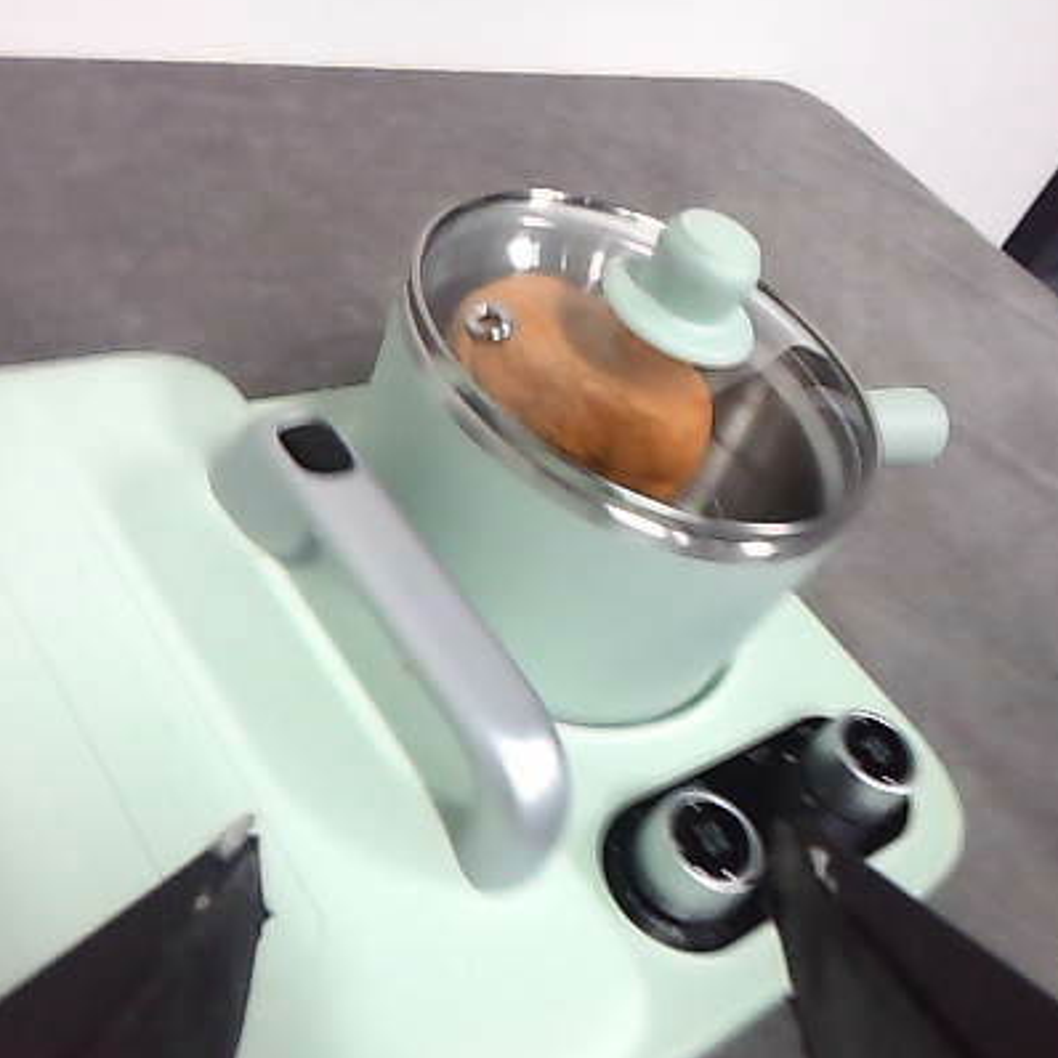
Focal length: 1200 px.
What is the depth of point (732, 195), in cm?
83.1
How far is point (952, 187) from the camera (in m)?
1.37
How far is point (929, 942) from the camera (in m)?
0.09
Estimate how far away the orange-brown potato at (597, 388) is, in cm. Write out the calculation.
Physical span ~ 9.0 cm
Edges: (470, 295), (703, 466)
Apparent span = sqrt((703 - 470)**2 + (466 - 295)**2) = 289 px
Distance = focal length * physical span / apparent span = 1200 * 9.0 / 289 = 37.4 cm
